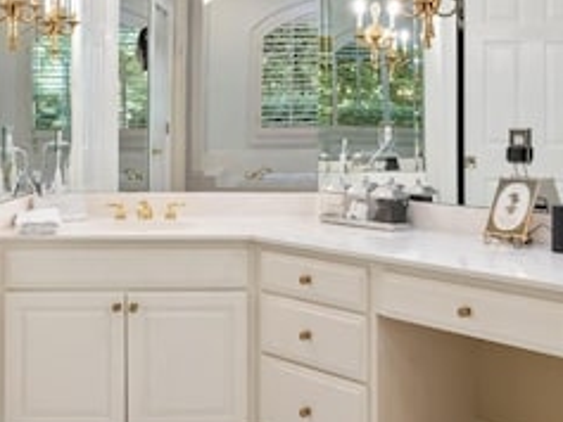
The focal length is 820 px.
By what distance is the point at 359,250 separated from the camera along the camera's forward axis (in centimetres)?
277

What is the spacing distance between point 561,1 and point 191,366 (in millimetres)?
1906

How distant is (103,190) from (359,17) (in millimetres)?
1350

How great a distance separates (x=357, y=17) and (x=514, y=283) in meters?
1.51

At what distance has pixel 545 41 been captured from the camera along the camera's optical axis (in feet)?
9.41

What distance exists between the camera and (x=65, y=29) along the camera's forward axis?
350 centimetres

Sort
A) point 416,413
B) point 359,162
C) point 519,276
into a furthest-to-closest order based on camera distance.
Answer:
point 359,162, point 416,413, point 519,276

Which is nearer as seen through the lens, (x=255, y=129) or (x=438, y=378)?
(x=438, y=378)

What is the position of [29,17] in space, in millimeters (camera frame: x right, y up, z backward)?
(-1021, 789, -3298)

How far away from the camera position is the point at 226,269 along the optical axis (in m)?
3.16

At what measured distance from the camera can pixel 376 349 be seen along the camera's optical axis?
277 centimetres

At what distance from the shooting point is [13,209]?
130 inches

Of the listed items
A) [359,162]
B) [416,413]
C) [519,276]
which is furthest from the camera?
[359,162]

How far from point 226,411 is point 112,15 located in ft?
5.76

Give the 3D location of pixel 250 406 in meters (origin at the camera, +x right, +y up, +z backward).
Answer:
(-0.11, -0.73, -3.22)

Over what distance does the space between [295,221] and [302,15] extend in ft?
2.94

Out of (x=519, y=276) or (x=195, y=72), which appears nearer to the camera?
(x=519, y=276)

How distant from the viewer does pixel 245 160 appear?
3.64 m

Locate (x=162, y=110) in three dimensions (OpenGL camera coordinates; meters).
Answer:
(-0.53, 0.45, -3.64)

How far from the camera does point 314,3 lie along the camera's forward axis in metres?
3.50

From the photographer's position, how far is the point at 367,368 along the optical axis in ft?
9.19

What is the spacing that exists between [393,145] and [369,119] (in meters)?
0.16
